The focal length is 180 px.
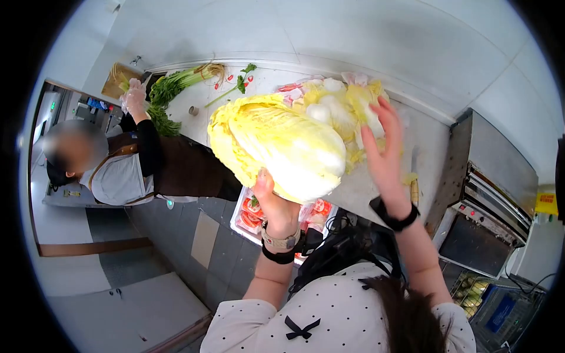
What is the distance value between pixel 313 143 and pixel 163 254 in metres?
2.857

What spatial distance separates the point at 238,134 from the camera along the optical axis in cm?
15.6

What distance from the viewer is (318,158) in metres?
0.172

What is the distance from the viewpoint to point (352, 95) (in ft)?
1.641

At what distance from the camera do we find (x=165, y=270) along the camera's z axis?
1890 mm

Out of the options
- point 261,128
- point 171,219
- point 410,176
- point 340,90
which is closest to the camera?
point 261,128

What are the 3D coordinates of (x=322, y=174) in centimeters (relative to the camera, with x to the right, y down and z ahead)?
(2.6, -0.5, 17.5)

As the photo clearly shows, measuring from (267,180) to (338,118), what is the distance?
40.9cm

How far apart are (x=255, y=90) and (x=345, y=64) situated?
38.5 centimetres

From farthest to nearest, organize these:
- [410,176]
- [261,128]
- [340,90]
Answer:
[340,90] > [410,176] > [261,128]

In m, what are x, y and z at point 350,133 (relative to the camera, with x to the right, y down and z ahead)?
(0.167, -0.143, 0.519)

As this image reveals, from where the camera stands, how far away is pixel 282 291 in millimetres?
314

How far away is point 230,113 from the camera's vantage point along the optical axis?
151 mm

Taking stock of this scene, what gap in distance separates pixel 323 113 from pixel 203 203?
1.704 metres

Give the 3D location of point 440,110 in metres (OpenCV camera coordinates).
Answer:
(0.486, -0.235, 0.425)

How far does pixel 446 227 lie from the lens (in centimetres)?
37.1

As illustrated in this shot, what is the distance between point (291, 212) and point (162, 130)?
34.10 inches

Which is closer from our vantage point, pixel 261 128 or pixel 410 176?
pixel 261 128

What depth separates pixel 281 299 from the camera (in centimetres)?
29.1

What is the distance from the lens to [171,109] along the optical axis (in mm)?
848

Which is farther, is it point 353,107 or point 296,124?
point 353,107

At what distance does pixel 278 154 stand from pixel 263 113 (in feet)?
0.139

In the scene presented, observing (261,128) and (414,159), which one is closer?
(261,128)
